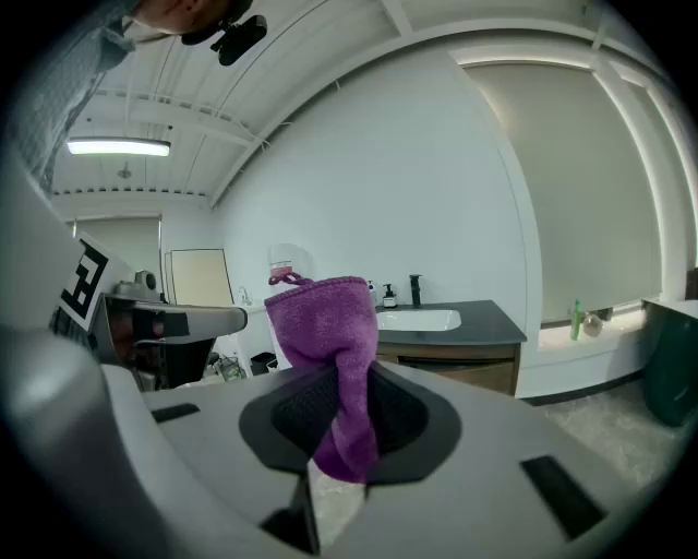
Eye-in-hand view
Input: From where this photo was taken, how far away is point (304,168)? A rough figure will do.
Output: 133 centimeters
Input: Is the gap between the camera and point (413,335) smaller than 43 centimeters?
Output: nope
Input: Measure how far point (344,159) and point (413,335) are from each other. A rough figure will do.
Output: 128 centimeters
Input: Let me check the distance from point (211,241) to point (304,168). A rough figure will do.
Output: 261 centimeters
